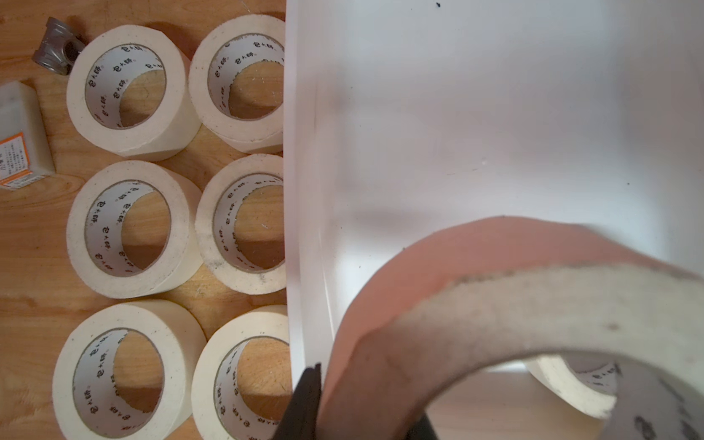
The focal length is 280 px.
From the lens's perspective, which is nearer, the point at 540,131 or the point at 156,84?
the point at 540,131

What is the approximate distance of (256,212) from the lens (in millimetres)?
280

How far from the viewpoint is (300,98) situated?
0.20 metres

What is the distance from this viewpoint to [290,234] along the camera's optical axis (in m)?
0.18

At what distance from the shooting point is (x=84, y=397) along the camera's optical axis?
0.792 feet

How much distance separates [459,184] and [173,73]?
11.24 inches

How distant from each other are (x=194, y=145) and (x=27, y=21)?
0.24 meters

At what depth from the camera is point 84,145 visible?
296mm

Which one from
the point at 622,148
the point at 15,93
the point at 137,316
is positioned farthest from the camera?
the point at 15,93

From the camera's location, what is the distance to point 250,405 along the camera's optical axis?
0.847ft

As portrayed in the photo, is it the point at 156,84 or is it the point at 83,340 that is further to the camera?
the point at 156,84

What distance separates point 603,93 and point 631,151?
57mm

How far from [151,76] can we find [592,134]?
17.58 inches

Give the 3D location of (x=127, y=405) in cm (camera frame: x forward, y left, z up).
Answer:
(26.4, 21.0, -16.3)

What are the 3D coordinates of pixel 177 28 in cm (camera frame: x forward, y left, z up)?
(30.6, 18.9, 19.4)

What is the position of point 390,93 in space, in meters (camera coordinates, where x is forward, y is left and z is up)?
(0.282, -0.038, 0.117)

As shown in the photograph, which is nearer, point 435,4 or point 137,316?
point 137,316

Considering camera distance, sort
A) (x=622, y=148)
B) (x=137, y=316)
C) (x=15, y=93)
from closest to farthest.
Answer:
1. (x=137, y=316)
2. (x=622, y=148)
3. (x=15, y=93)

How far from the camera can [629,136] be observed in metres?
0.26

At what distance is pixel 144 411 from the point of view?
0.866 feet

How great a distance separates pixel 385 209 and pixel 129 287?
0.766ft

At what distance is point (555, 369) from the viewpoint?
0.689 feet

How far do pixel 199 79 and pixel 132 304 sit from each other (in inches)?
7.75
